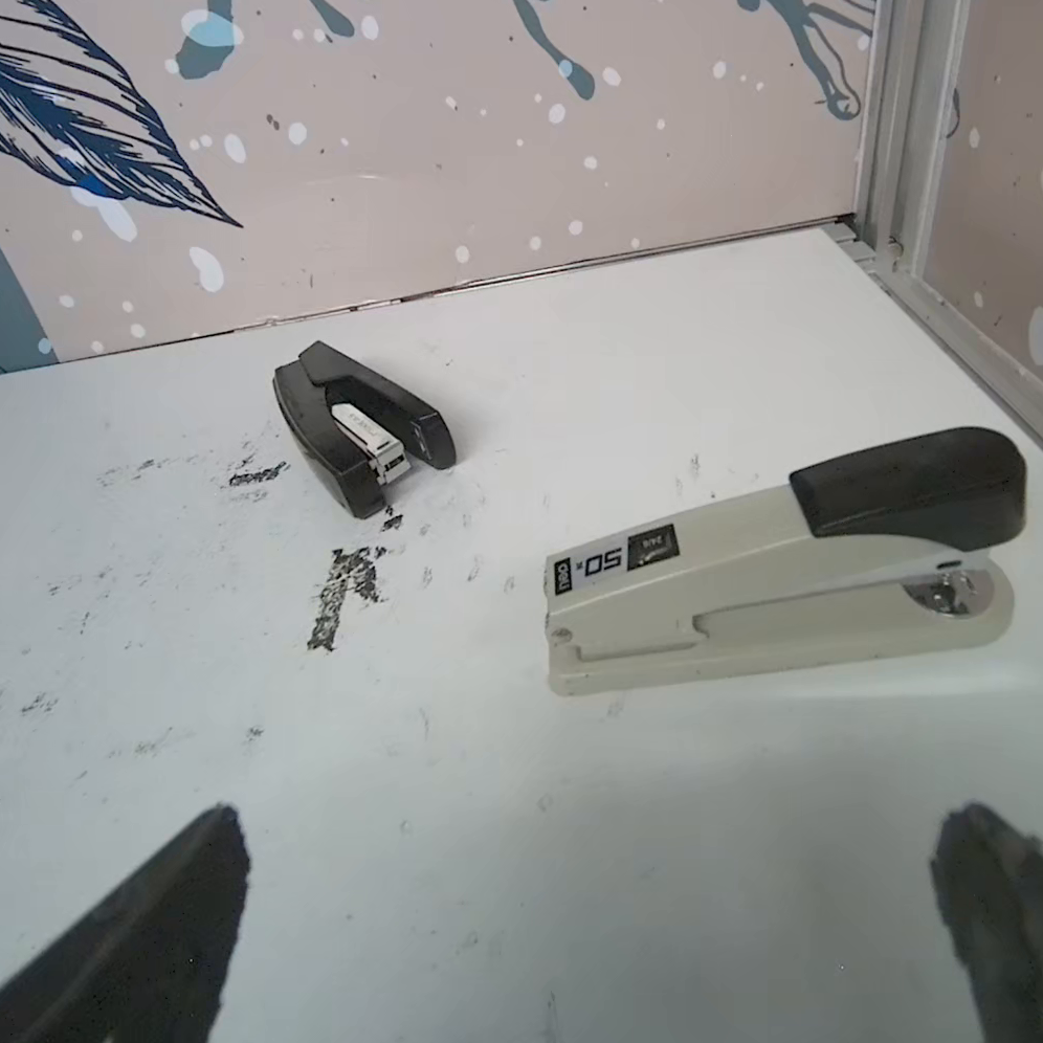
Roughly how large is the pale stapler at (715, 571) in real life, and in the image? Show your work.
Physical size ≈ 14.0 cm
Edge pixels: (546, 595), (1021, 529)
Size in the image = √((1021 − 546)² + (595 − 529)²) = 480 px
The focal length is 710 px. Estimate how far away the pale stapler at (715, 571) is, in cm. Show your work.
Depth = focal length × physical size / size in the image = 710 × 14.0 / 480 = 20.7 cm
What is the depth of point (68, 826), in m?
0.21
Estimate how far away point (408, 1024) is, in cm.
16.6
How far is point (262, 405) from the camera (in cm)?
36.9
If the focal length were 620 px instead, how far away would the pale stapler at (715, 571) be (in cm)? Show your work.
Depth = focal length × physical size / size in the image = 620 × 14.0 / 480 = 18.1 cm
